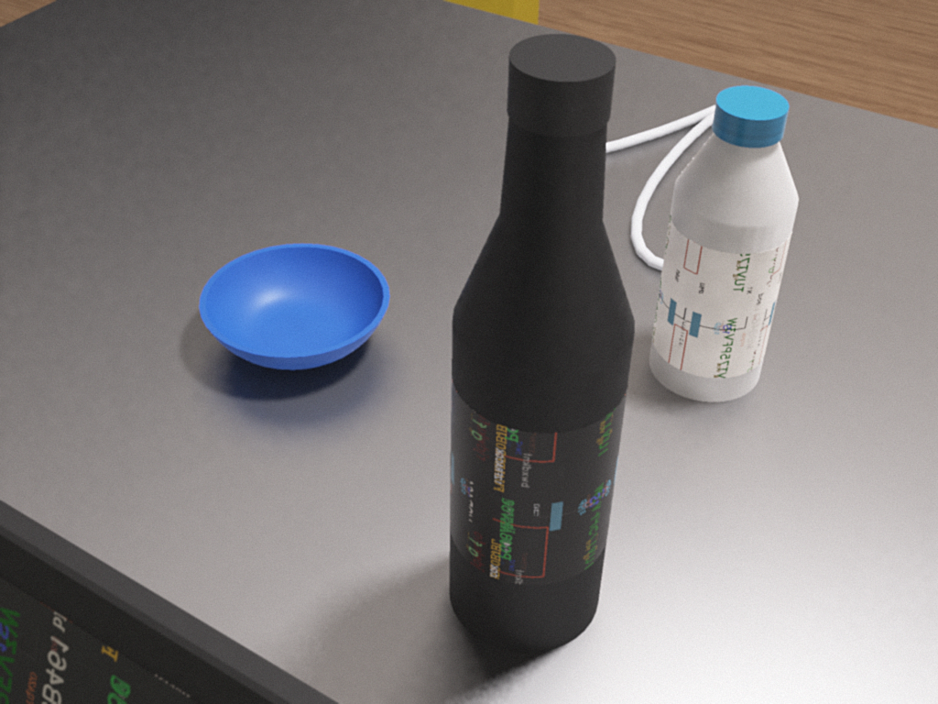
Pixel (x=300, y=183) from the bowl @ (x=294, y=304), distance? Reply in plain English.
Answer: In the real scene, pixel (x=300, y=183) and the bowl @ (x=294, y=304) are separated by 12.4 centimetres, point to point.
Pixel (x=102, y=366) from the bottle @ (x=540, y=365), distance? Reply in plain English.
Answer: In the real scene, pixel (x=102, y=366) and the bottle @ (x=540, y=365) are separated by 29.4 centimetres, point to point.
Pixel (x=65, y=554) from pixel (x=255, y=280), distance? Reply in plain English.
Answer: In the real scene, pixel (x=65, y=554) and pixel (x=255, y=280) are separated by 40.9 centimetres, point to point.
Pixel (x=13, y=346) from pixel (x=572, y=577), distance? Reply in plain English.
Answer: In the real scene, pixel (x=13, y=346) and pixel (x=572, y=577) are separated by 31.8 centimetres, point to point.
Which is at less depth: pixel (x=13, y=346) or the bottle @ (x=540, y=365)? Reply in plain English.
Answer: Looking at pixel (x=13, y=346) and the bottle @ (x=540, y=365), the camera sits closer to the bottle @ (x=540, y=365).
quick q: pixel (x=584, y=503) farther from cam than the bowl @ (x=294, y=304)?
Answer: Nope
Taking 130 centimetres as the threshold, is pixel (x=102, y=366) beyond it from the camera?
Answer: Nope
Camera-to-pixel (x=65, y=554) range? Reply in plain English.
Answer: The distance between the lens and pixel (x=65, y=554) is 22.1 centimetres.
